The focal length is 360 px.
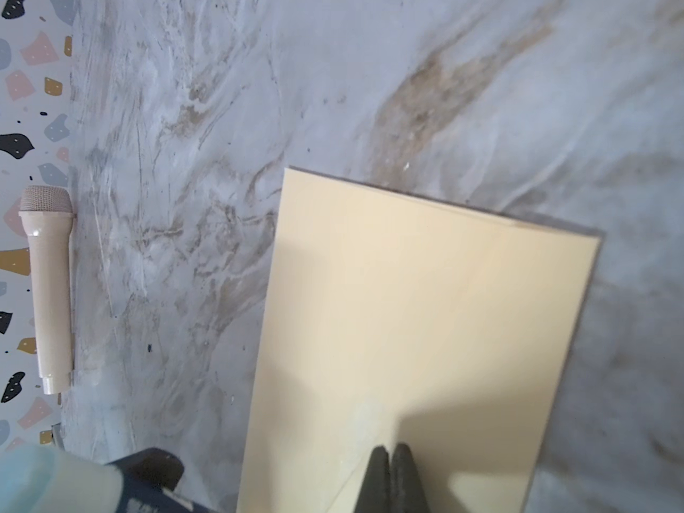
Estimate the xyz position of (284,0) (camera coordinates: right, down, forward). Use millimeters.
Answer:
(-21, -94, 147)

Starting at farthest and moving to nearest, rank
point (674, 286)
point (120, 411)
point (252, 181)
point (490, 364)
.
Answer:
point (120, 411)
point (252, 181)
point (490, 364)
point (674, 286)

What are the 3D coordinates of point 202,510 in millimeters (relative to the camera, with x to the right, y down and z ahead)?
(-45, 80, 127)

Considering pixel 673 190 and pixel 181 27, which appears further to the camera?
pixel 181 27

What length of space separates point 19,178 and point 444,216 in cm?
69.1

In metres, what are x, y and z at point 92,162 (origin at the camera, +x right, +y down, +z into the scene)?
(-0.258, -0.093, 0.421)

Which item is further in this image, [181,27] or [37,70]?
[37,70]

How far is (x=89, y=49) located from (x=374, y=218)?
482mm

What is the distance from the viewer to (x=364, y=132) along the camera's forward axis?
0.11 metres

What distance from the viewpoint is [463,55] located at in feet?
0.28

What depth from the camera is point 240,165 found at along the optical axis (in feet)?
0.56

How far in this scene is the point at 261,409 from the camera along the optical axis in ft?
0.51

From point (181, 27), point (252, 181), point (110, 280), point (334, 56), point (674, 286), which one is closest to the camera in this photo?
point (674, 286)

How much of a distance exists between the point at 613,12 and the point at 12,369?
0.79m

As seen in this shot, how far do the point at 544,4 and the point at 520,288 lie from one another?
0.06 meters

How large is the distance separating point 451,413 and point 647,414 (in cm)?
4.0

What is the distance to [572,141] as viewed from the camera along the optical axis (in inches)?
2.61

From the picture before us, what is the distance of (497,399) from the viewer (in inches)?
2.99

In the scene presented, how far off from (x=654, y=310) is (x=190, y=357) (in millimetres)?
212

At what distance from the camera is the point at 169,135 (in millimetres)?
244

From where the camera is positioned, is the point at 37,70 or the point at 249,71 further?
the point at 37,70

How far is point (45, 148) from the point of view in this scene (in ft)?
1.94

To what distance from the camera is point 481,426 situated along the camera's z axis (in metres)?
0.08
